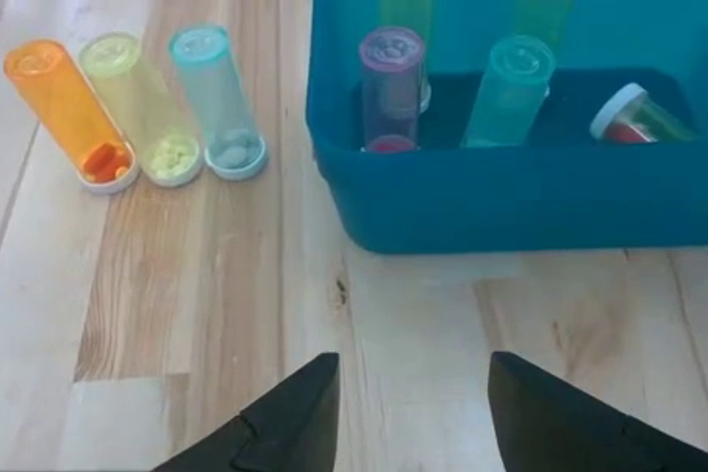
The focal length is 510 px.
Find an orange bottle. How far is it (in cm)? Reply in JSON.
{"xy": [44, 75], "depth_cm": 18.2}
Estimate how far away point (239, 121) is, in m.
0.213
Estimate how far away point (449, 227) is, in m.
0.190
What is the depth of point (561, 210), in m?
0.181
